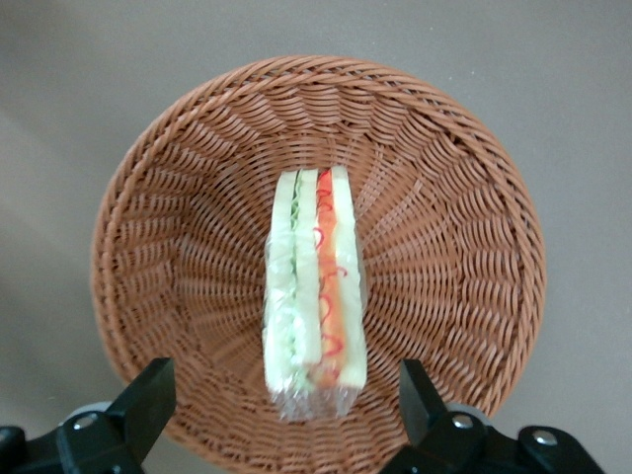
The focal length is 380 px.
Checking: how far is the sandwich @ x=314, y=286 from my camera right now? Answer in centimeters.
approx. 19.8 cm
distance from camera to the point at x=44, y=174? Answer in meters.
approx. 0.300 m
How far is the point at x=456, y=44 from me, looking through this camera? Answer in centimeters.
approx. 26.8 cm
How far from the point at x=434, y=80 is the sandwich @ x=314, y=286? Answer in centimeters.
approx. 17.9 cm
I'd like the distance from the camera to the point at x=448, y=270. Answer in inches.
approx. 11.1 in
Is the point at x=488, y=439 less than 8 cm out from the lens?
no
